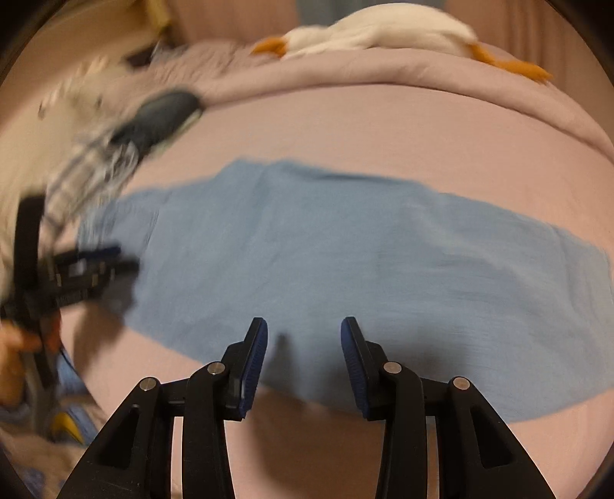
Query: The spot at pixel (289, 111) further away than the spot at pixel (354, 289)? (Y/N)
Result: Y
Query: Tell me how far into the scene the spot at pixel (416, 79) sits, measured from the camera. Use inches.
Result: 13.5
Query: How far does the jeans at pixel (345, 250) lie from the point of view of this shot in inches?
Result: 7.2
